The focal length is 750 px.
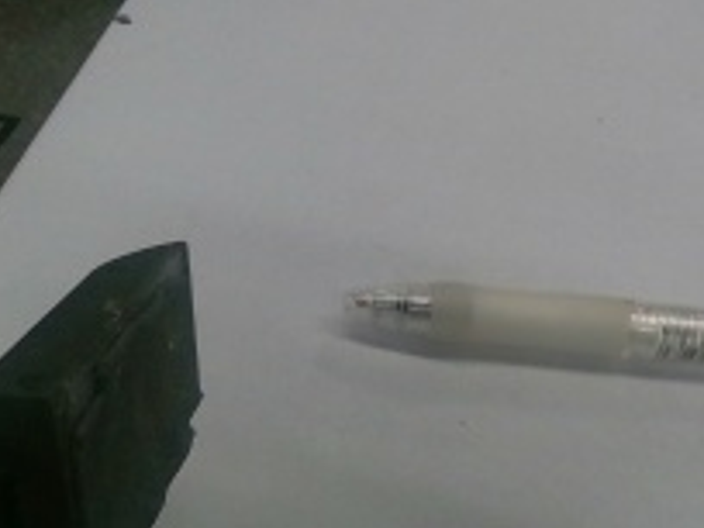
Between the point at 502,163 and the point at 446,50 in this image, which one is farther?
the point at 446,50

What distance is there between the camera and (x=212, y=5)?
213 mm

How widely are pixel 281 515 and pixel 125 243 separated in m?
0.07

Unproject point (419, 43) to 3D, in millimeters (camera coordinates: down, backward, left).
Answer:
(-63, -213, -19)

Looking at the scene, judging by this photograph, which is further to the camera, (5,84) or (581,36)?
(5,84)

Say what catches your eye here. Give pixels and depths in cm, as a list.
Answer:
- pen [536,326]: 14.3 cm

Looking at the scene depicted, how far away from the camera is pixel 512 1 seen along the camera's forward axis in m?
0.23

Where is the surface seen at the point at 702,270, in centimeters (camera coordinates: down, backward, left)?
(0.2, -16.9, -8.1)

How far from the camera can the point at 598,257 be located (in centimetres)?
16.8

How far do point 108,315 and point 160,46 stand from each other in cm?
13.9

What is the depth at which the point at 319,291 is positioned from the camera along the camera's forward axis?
0.504 ft

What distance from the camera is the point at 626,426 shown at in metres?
0.14

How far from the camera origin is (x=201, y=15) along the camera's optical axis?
0.687 ft

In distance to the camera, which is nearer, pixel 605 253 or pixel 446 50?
pixel 605 253

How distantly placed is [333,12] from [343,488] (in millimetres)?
143

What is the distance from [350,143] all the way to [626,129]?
7.6 cm

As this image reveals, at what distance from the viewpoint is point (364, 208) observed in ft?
0.56

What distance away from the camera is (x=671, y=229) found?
0.18 meters
